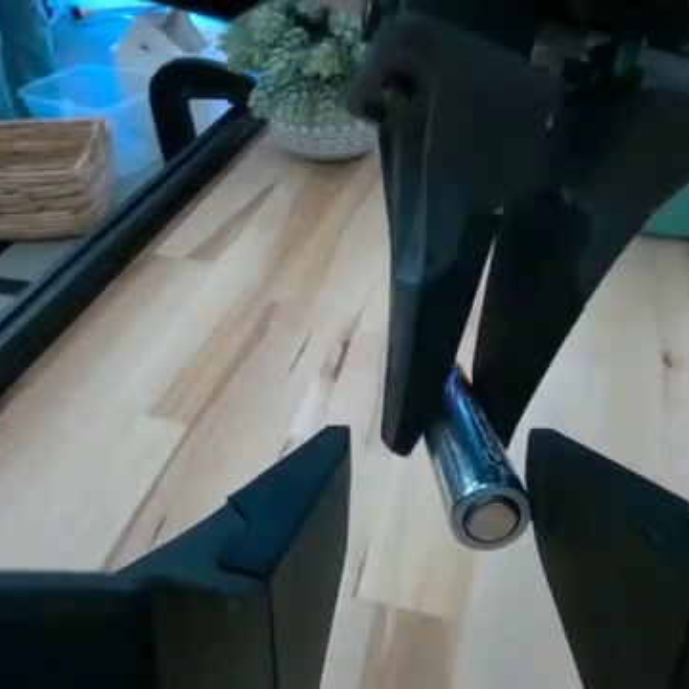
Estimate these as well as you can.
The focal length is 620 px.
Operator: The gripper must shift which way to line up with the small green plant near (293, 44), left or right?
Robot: Left!
